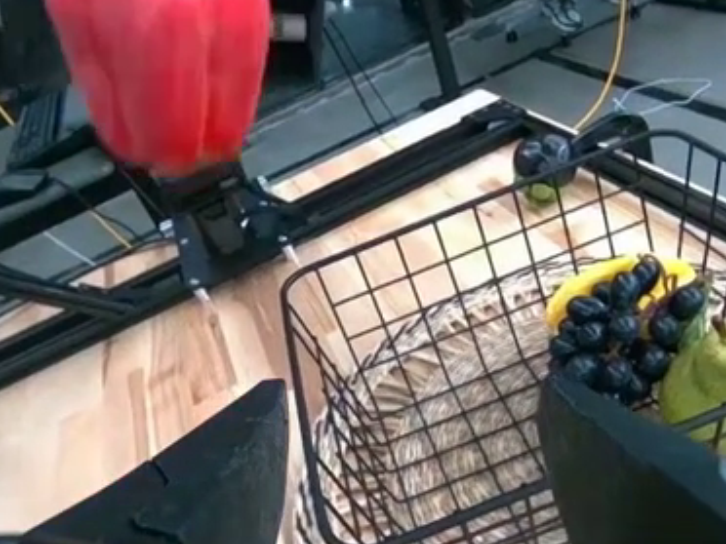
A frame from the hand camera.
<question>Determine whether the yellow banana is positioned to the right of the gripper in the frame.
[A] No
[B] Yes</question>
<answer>B</answer>
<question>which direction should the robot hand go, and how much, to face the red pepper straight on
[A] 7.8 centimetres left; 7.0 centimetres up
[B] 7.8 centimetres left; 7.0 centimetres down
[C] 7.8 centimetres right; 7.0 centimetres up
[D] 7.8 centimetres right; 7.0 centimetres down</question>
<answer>A</answer>
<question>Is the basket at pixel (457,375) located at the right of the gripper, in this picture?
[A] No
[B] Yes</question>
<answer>B</answer>
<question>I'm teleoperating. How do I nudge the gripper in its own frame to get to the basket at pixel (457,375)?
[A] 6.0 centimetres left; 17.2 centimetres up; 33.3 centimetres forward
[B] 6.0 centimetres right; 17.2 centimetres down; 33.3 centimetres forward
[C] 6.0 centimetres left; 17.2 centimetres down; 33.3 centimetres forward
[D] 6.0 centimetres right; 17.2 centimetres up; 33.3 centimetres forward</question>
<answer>B</answer>
